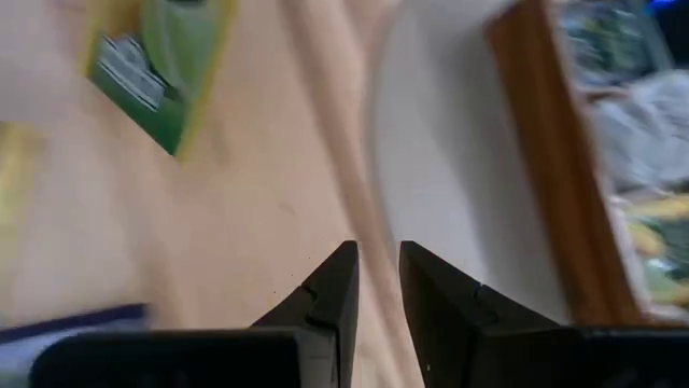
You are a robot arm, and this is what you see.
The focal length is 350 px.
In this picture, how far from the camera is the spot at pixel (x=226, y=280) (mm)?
154 millimeters.

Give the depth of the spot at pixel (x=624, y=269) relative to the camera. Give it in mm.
214 millimeters.

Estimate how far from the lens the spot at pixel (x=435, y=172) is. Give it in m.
0.223 meters.

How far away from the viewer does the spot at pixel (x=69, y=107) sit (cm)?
14.0 centimeters.

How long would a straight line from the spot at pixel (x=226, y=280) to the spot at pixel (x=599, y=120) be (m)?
0.257 meters.

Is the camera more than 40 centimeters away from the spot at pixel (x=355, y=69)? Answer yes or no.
No.

